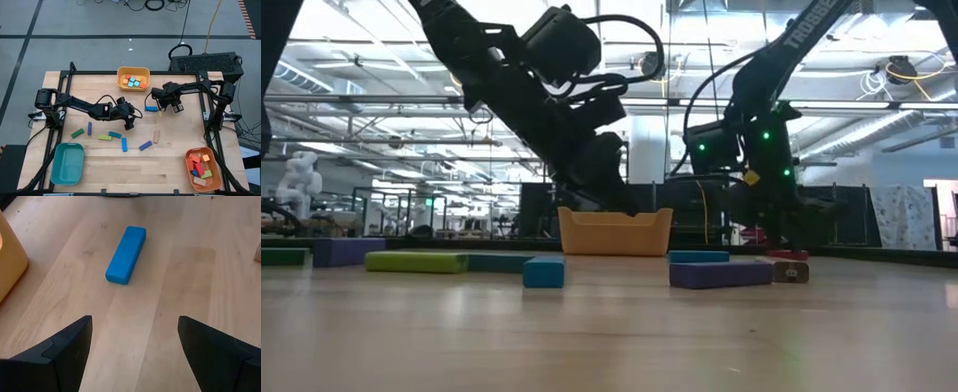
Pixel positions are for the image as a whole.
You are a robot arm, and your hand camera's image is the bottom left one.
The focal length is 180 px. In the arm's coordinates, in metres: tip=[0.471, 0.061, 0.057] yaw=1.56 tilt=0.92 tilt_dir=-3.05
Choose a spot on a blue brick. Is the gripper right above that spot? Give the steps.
Blue brick: at (126, 247)
Going straight down, the gripper lands at: (139, 352)
Offset right in the picture ~ -0.007 m
Offset up in the picture ~ 0.113 m
Picture right, in the arm's axes = (cos(yaw), sin(yaw)) = (cos(1.56), sin(1.56)) = (0.011, 1.000)
Picture up, in the arm's axes = (-sin(yaw), cos(yaw)) = (-1.000, 0.011)
Move = offset right * picture right + offset up * picture up = -0.007 * (0.011, 1.000) + 0.113 * (-1.000, 0.011) = (-0.113, -0.006) m
Goal = tip + move = (0.471, 0.061) + (-0.113, -0.006) = (0.358, 0.055) m
Length of the move = sqrt((-0.113)**2 + (-0.006)**2) = 0.113 m
Lined up (within 0.02 m)? 0.113 >= 0.02, so no
